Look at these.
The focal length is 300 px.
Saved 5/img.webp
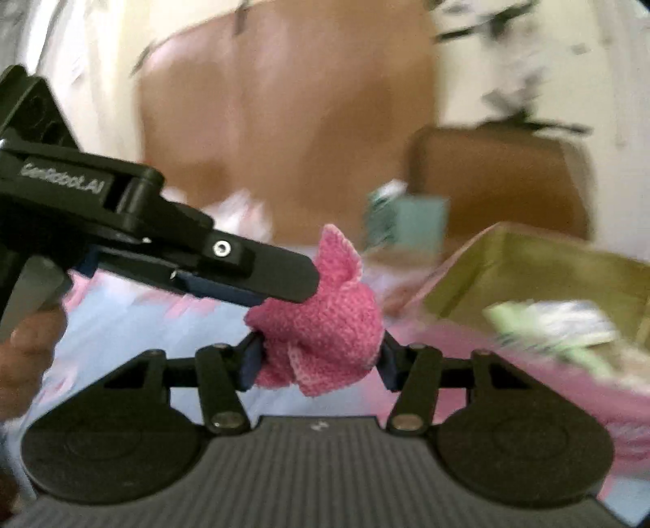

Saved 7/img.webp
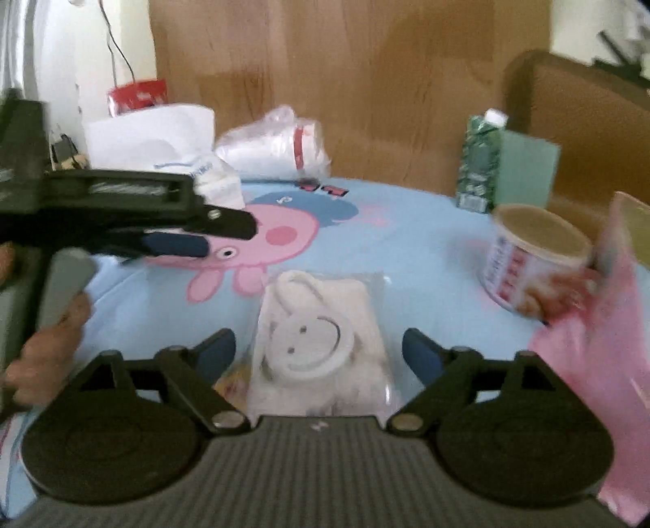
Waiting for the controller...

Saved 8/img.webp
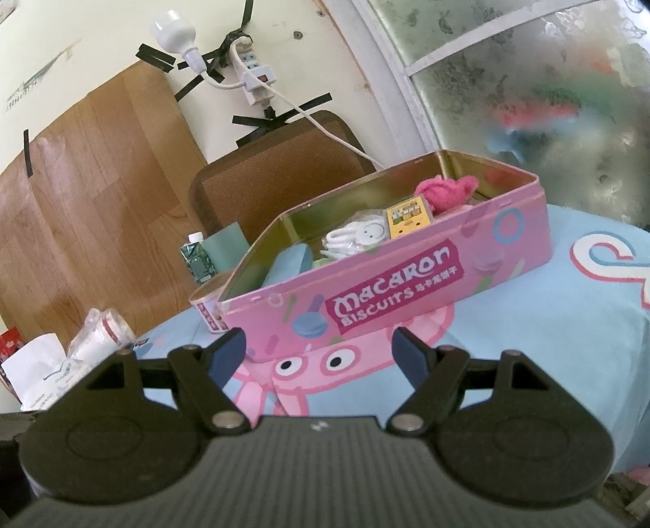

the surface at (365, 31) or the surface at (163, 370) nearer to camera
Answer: The surface at (163, 370)
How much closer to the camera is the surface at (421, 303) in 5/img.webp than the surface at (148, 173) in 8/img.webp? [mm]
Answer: 263 mm
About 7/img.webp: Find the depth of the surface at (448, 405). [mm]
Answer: Approx. 60 mm
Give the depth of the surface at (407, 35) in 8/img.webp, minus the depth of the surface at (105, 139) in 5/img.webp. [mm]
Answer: -349 mm
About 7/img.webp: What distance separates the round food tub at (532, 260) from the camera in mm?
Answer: Approx. 150 mm
